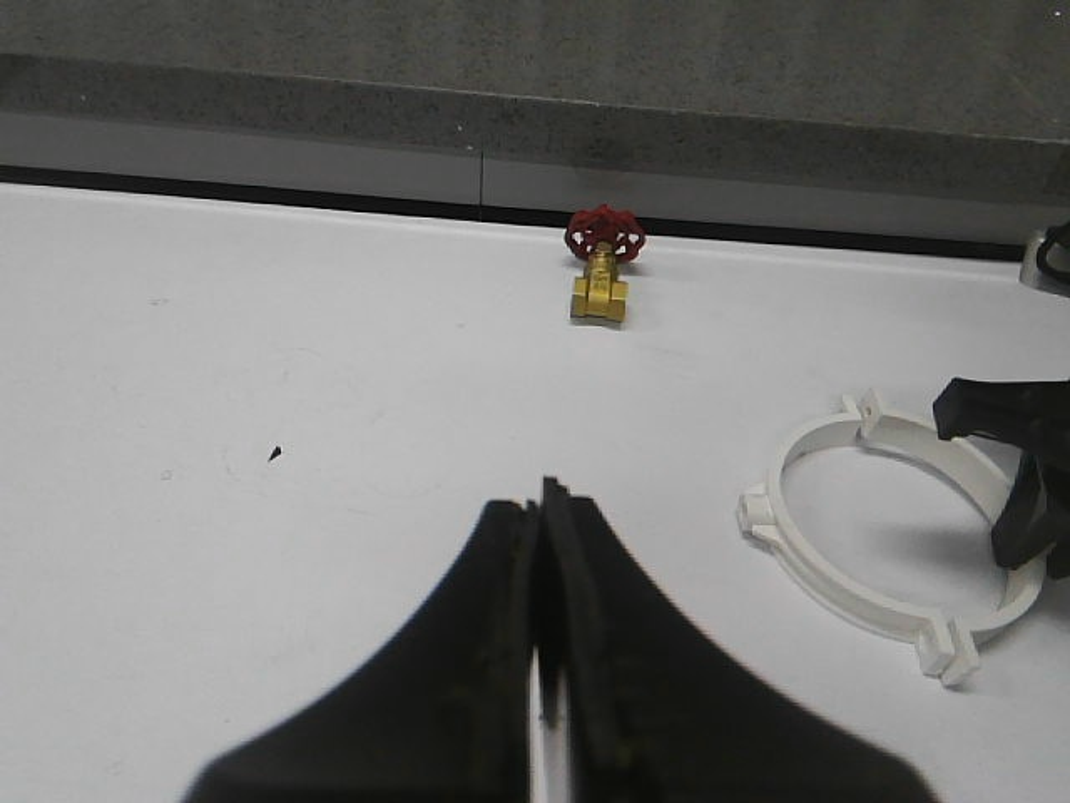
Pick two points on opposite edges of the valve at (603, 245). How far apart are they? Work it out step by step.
True span: about 7.0 cm
Endpoints: (596, 314), (608, 208)
Span in the image = sqrt((608 - 596)^2 + (314 - 208)^2) = 107 px
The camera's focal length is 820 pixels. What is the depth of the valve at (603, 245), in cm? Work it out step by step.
Depth = focal length * true span / span in the image = 820 * 7.0 / 107 = 53.6 cm
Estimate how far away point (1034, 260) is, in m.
0.41
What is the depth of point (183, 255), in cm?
53.9
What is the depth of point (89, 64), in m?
0.52
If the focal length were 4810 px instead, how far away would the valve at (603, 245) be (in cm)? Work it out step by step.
Depth = focal length * true span / span in the image = 4810 * 7.0 / 107 = 314.7 cm
